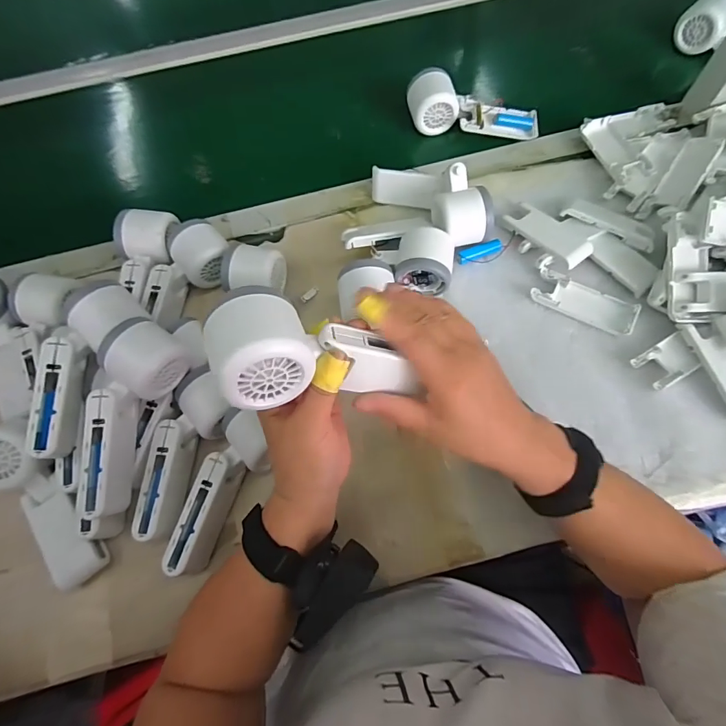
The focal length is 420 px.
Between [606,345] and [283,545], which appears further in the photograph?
[606,345]

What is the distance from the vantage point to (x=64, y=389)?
360mm

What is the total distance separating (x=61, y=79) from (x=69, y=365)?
0.86 meters

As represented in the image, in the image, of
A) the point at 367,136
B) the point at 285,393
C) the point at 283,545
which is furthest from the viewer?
the point at 367,136

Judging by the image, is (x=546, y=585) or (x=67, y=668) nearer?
(x=67, y=668)

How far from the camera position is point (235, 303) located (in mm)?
244

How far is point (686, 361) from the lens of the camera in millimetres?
414

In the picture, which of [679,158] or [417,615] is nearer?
[417,615]

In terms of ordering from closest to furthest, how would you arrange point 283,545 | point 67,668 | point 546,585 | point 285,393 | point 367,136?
point 285,393 → point 283,545 → point 67,668 → point 546,585 → point 367,136

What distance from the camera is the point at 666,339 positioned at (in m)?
0.42

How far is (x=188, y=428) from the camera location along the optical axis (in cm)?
39.1

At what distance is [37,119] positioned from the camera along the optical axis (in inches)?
35.34

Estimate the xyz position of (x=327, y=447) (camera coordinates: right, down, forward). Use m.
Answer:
(-0.024, 0.057, 0.285)

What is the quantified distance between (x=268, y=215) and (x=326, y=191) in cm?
7.8

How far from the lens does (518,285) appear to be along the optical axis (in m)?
0.46

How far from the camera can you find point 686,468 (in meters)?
0.39

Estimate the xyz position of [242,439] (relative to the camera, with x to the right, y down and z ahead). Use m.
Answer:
(-0.108, 0.069, 0.382)

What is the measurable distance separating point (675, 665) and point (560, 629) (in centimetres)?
27.9

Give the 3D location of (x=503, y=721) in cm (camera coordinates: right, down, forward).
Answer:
(8.3, 21.0, 24.8)

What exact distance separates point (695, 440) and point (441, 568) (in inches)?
10.51

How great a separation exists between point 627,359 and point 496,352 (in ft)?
0.42

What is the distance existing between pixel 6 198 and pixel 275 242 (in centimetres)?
85.1

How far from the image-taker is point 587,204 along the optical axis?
1.575 feet
